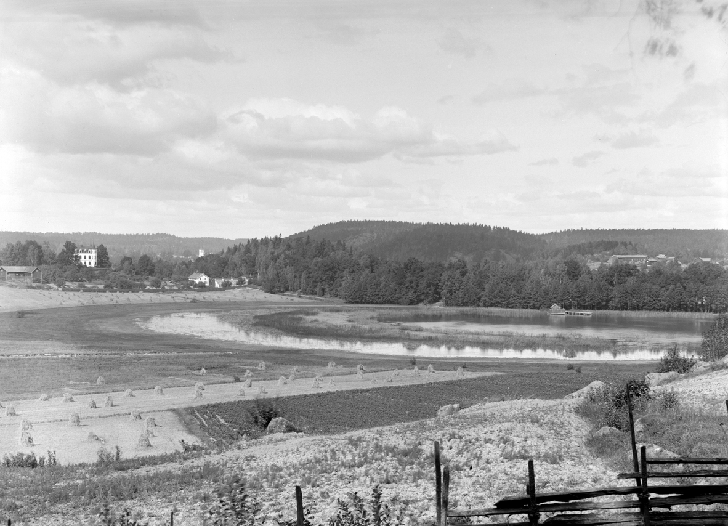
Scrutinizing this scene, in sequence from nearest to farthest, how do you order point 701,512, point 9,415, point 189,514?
point 701,512
point 189,514
point 9,415

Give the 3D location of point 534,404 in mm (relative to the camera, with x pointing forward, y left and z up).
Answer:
(26076, -6905, -5717)

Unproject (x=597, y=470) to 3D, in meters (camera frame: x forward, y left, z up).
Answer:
(15.38, -5.55, -4.96)

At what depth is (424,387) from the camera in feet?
130

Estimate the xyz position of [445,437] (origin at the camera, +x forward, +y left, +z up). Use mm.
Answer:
(19835, -2508, -5369)

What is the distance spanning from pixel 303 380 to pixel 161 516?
29.6m

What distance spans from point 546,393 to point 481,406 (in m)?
9.48

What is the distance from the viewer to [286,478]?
16.3 meters

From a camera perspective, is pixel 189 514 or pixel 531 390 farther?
pixel 531 390

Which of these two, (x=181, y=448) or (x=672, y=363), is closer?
(x=181, y=448)

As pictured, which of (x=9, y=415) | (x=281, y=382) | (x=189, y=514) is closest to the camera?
(x=189, y=514)

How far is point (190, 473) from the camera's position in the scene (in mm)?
17489

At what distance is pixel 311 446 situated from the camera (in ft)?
68.1

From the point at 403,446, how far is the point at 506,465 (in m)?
3.89

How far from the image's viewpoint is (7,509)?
14.5 meters

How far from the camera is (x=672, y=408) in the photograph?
68.4ft

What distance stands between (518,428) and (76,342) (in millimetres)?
58151

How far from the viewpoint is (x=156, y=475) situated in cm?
1733

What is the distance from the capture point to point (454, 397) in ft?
118

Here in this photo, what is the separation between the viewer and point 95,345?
212 ft

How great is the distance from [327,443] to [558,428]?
739 cm

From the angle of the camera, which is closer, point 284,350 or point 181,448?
point 181,448

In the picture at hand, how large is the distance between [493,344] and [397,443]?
5843cm
